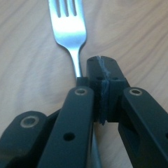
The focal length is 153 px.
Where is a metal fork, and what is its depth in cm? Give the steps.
Pixel: (68, 24)
Opposite edges: (55, 39), (86, 35)
Span in pixels = √((86 - 55)² + (39 - 35)²) = 31 px
True span ≈ 2.2 cm
Distance = focal length × true span / span in pixels = 153 × 2.2 / 31 = 10.9 cm
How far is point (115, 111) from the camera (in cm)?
8.5
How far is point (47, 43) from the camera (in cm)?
10.9
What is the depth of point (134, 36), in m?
0.12
